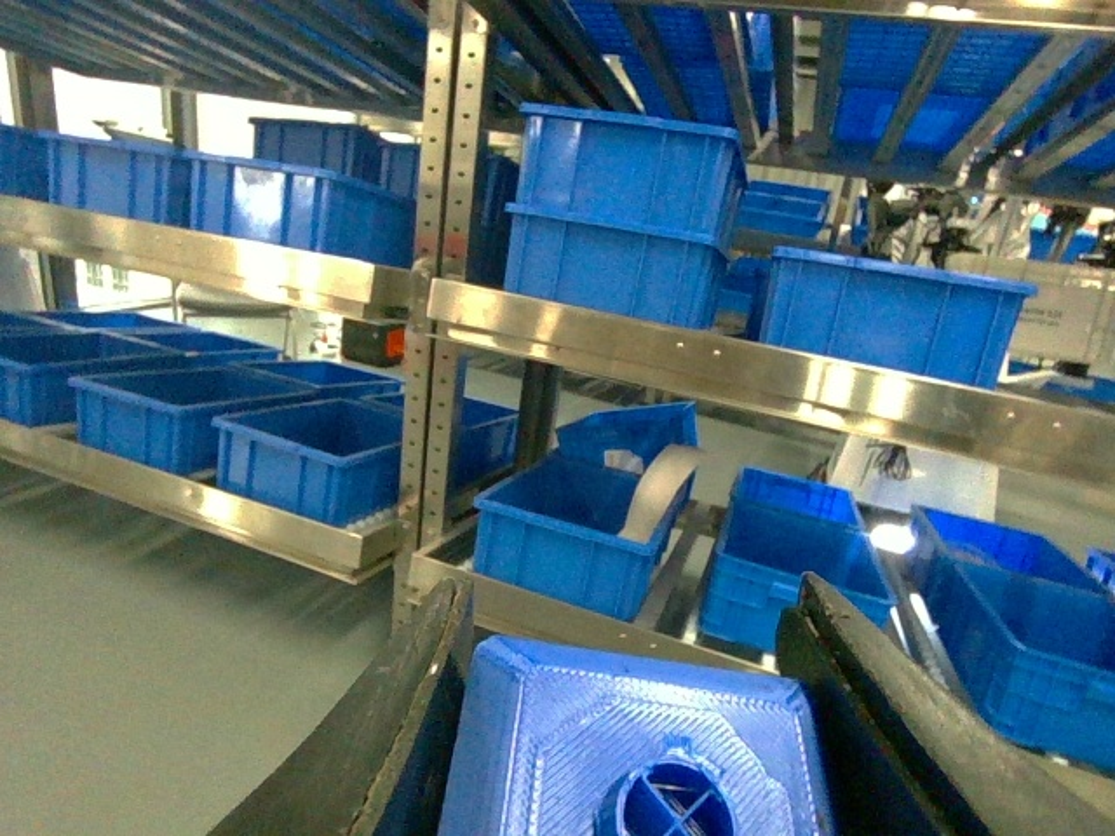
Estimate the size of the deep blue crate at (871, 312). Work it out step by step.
Physical size ≈ 34.0 cm
Edge pixels: (766, 295), (1009, 336)
Size in the image = √((1009 − 766)² + (336 − 295)²) = 246 px
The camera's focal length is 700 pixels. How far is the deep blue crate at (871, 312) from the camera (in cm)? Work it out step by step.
Distance = focal length × physical size ÷ size in the image = 700 × 34.0 ÷ 246 = 96.7 cm
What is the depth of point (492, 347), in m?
1.169
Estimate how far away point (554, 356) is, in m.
1.180
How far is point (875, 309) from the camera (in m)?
1.033
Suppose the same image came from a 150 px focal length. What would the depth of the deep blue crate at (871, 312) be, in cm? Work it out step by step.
Distance = focal length × physical size ÷ size in the image = 150 × 34.0 ÷ 246 = 20.7 cm
